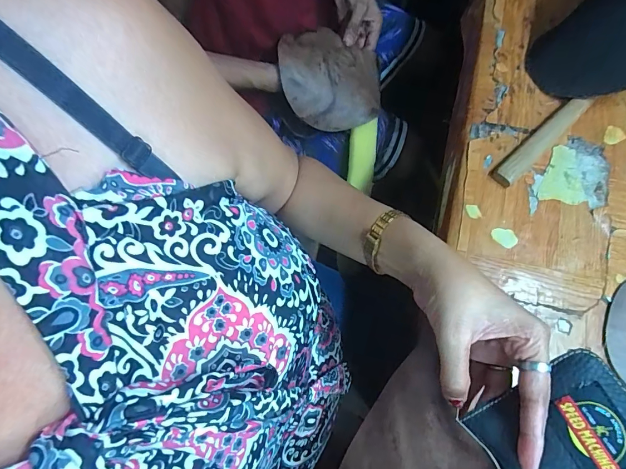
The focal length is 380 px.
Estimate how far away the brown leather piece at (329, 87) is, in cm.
62.1
